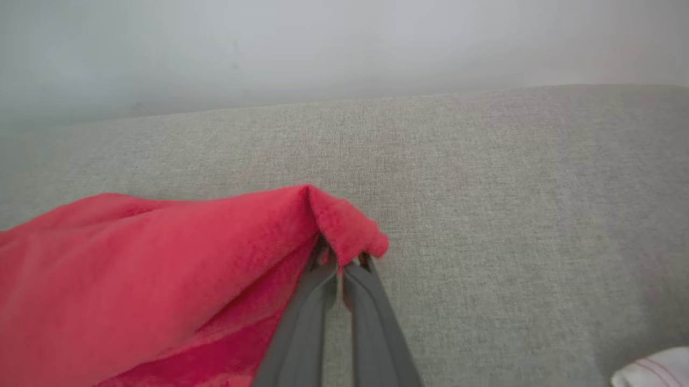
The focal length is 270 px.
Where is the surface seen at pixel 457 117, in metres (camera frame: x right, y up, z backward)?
(0.094, 0.063, -0.221)

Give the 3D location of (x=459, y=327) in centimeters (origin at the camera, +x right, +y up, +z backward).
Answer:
(6.2, -7.4, -14.4)

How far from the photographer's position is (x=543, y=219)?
0.562ft

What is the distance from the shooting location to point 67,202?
0.655 ft

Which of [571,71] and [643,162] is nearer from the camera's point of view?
[643,162]

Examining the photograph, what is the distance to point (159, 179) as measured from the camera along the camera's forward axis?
0.205 meters

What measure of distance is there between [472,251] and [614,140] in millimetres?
165

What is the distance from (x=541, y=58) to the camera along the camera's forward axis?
0.332 metres

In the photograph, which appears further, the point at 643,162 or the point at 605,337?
the point at 643,162

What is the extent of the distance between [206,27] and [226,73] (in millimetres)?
69

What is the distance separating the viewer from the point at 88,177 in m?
0.213

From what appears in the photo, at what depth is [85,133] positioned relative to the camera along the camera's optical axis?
0.248 m

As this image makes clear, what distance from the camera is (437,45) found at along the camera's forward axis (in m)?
0.321

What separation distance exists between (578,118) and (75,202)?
0.405 m

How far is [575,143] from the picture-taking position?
0.204m

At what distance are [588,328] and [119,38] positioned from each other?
1.719ft

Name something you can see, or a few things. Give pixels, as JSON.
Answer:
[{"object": "white striped scrap", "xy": [653, 367]}, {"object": "garment", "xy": [339, 220]}]

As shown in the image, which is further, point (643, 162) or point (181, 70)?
point (181, 70)
